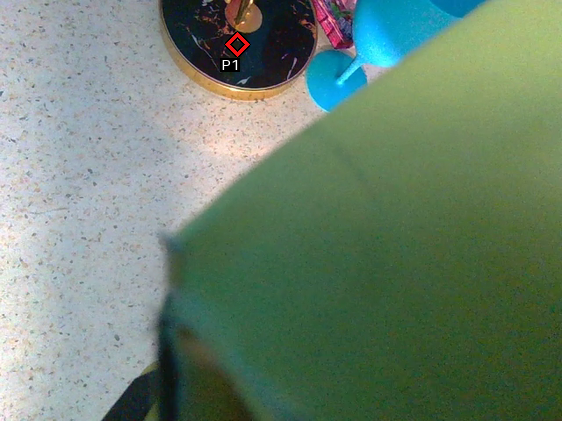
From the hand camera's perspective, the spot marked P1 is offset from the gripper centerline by 66 mm up.
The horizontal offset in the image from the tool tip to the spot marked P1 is 48 mm to the left.
